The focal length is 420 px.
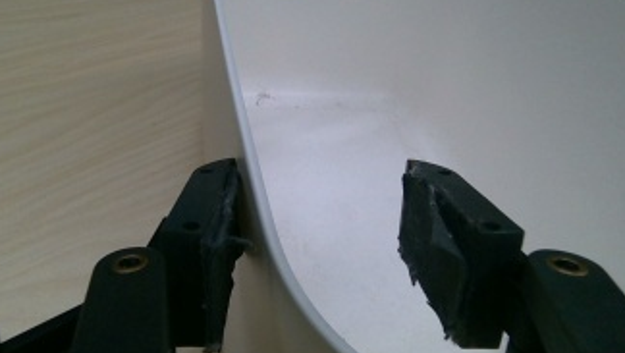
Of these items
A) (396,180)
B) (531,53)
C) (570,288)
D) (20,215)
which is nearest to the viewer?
(570,288)

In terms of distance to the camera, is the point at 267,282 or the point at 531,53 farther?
the point at 531,53

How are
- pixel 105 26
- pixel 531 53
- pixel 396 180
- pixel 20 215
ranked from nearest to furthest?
pixel 20 215, pixel 531 53, pixel 396 180, pixel 105 26

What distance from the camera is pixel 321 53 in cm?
31.4

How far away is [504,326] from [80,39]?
366 mm

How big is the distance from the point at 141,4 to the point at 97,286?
0.387 m

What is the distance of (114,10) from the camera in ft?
1.199

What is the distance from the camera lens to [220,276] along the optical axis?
7.7cm

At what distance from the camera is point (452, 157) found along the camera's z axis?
0.992ft

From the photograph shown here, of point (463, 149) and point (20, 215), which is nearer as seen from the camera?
point (20, 215)

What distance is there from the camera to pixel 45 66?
301 mm

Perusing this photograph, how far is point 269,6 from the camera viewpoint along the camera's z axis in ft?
0.939

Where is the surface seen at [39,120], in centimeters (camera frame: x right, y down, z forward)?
(-18.2, -3.7, 26.7)

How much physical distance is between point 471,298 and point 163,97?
28.0 cm

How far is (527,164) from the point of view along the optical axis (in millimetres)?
260

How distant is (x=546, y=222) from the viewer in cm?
24.7

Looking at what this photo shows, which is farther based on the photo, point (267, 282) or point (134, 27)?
point (134, 27)

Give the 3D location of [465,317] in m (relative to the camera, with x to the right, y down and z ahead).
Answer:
(0.028, 0.026, 0.080)

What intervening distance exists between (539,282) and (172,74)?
1.022ft

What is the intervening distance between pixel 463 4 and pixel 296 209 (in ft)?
0.591

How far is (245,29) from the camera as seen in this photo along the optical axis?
0.947 feet

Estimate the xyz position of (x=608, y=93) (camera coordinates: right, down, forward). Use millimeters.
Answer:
(150, -42, 221)
